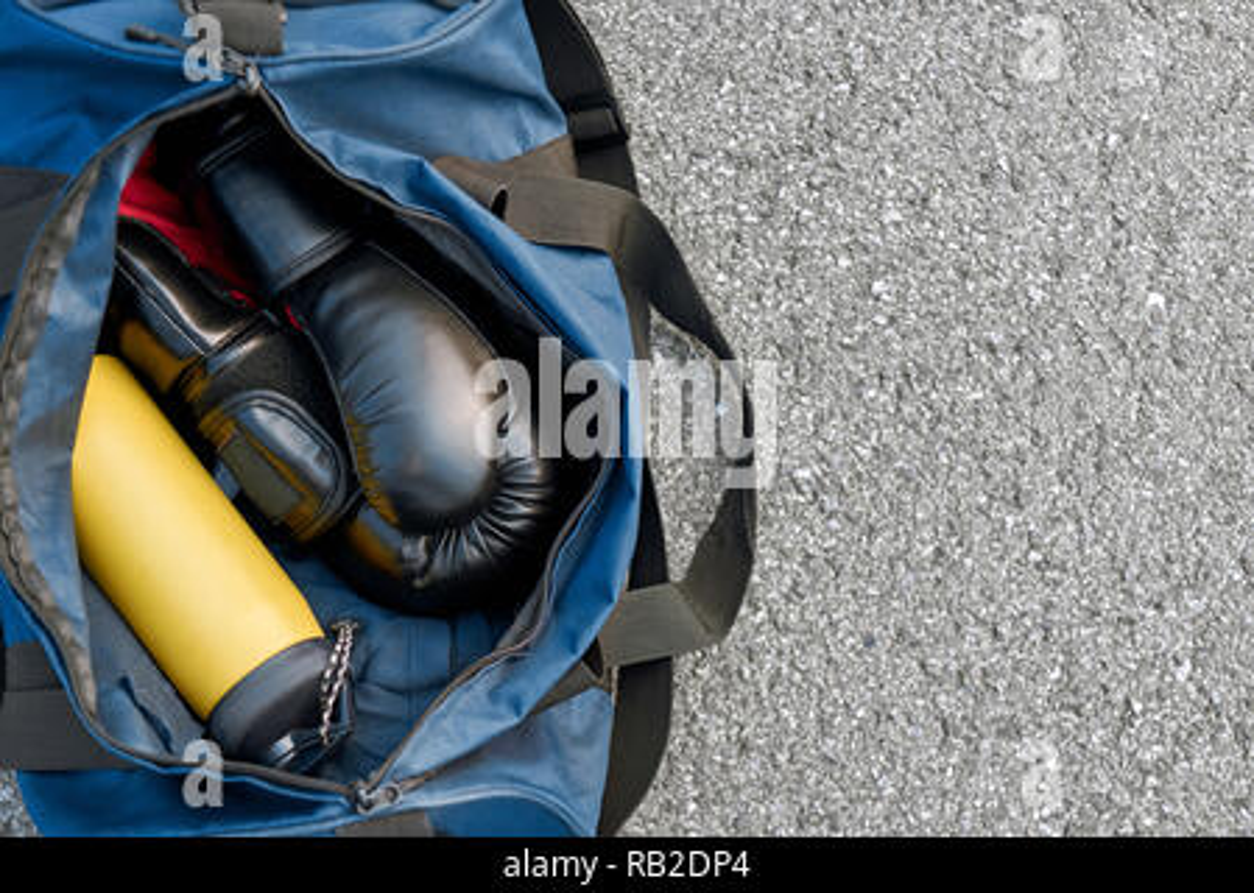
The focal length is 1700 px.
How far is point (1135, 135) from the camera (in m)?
1.12
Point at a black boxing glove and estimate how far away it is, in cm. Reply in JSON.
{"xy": [361, 330], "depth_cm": 90.4}
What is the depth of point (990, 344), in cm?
107.7
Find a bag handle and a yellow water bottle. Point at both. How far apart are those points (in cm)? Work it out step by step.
Bag handle: pixel (677, 305), depth: about 97.7 cm
Yellow water bottle: pixel (191, 573), depth: about 90.1 cm
Gap in the image plane: about 29.8 cm
Depth gap = 97.7 - 90.1 = 7.6 cm
Distance = sqrt(gap in the image plane^2 + depth gap^2) = sqrt(29.8^2 + 7.6^2) = 30.8 cm
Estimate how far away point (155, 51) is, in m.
0.86
